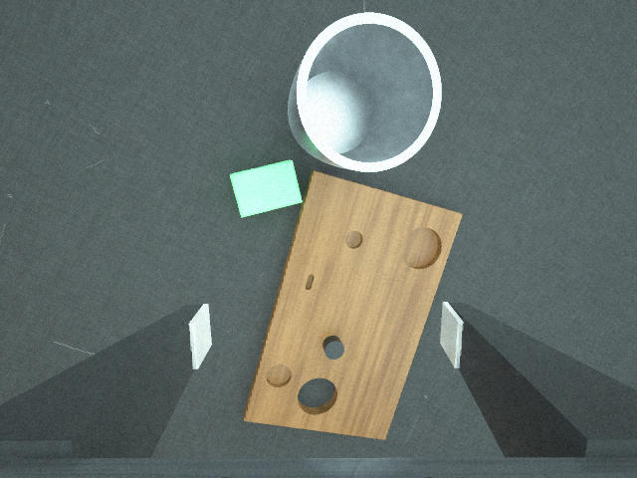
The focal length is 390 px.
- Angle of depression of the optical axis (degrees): 74
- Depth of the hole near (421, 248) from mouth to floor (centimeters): 0.6
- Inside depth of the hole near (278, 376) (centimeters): 0.4
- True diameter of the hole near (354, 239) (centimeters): 1.2
